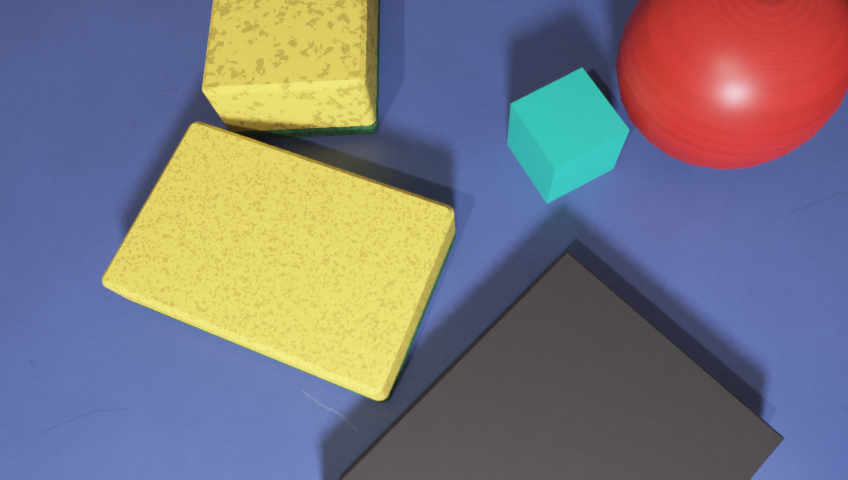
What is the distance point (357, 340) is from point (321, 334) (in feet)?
0.04

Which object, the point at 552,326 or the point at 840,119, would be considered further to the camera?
the point at 840,119

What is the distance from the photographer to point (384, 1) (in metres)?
0.30

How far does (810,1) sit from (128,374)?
0.26 m

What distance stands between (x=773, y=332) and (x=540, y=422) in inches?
3.71

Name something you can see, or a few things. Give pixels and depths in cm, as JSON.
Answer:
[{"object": "sponge", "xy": [287, 258], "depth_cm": 23.4}]

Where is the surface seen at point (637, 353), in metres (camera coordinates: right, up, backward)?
(0.070, -0.037, -0.219)

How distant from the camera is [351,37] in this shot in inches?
9.87

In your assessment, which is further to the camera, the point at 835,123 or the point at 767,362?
the point at 835,123

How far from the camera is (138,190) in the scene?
0.28 metres

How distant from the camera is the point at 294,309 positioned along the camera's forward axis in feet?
0.74

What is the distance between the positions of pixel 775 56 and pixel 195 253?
0.20m

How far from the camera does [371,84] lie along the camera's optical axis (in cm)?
26.2

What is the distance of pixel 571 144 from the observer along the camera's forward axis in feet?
0.77

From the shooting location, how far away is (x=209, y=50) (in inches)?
9.99

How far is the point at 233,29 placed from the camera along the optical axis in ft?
0.84

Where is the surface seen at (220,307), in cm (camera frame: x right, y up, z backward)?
(-7.0, -2.3, -22.9)
